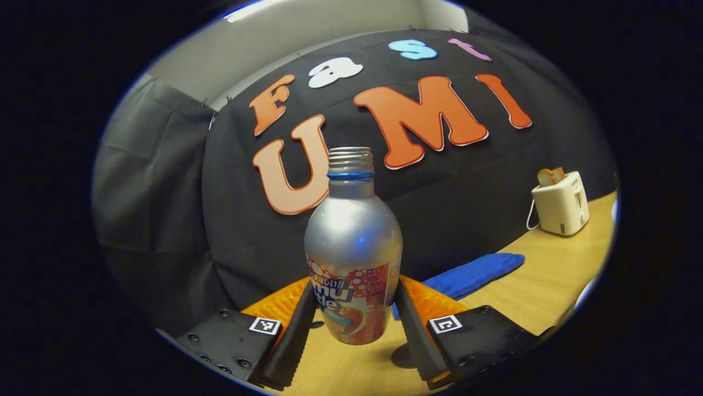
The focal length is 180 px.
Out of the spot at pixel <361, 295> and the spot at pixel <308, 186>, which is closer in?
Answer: The spot at pixel <361, 295>.
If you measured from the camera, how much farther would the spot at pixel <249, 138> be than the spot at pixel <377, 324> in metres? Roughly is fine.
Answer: 0.46m.
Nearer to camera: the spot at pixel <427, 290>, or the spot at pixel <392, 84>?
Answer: The spot at pixel <427, 290>.
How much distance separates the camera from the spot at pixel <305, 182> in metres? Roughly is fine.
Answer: 0.48m.
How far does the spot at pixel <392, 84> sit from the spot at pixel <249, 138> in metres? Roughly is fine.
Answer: 0.58m.
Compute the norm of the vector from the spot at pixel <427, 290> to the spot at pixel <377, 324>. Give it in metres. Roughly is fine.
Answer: 0.05m.
